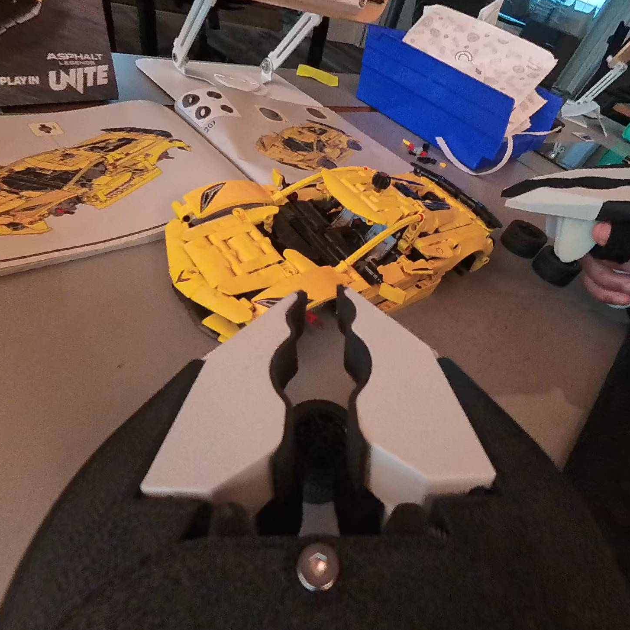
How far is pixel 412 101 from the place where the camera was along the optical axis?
56.2 cm

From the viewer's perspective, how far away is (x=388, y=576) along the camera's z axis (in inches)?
1.87

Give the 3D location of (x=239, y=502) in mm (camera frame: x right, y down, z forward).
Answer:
(-14, 35, 65)

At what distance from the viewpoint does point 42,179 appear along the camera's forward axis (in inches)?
10.53

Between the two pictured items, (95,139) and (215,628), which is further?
(95,139)

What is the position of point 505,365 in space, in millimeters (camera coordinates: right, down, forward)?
(148, 39, 263)

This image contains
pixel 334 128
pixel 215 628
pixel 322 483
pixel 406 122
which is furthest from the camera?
pixel 406 122

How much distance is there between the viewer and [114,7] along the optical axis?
2.459 m

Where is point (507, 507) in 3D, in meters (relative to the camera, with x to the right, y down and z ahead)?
(0.034, 0.034, 0.059)

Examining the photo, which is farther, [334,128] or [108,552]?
[334,128]

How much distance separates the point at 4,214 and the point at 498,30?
28.98 inches

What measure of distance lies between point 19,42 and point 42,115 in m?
0.053

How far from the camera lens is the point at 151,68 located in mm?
470

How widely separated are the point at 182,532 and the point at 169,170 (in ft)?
1.024

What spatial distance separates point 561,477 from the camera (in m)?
0.063

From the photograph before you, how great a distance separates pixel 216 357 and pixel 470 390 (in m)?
0.067

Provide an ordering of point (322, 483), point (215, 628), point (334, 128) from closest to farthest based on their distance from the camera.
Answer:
point (215, 628) < point (322, 483) < point (334, 128)

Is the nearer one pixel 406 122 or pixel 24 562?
pixel 24 562

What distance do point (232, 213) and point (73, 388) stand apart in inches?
5.41

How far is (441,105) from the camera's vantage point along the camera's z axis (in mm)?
530

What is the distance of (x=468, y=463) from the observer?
0.217 feet

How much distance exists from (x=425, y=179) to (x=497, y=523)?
327mm

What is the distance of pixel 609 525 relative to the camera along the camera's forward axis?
0.170m
